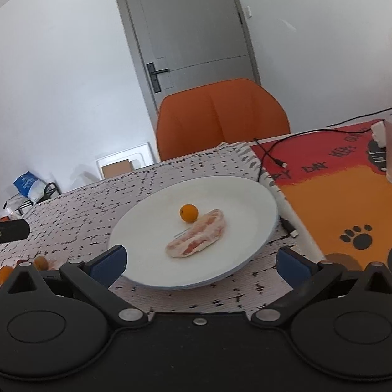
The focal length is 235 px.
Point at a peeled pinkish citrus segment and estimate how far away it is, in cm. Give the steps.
Pixel: (196, 239)
Edge pixels: (168, 256), (224, 217)
Apparent span = √((224 − 168)² + (256 − 217)²) = 68 px
Physical span ≈ 8.2 cm
Depth = focal length × physical span / apparent span = 235 × 8.2 / 68 = 28.3 cm
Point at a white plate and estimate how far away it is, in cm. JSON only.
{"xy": [259, 201], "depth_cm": 27.8}
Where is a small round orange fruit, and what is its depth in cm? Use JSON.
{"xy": [188, 212], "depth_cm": 31.0}
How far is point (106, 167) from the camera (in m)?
1.768
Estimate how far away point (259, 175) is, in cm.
37.5
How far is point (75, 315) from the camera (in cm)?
5.1
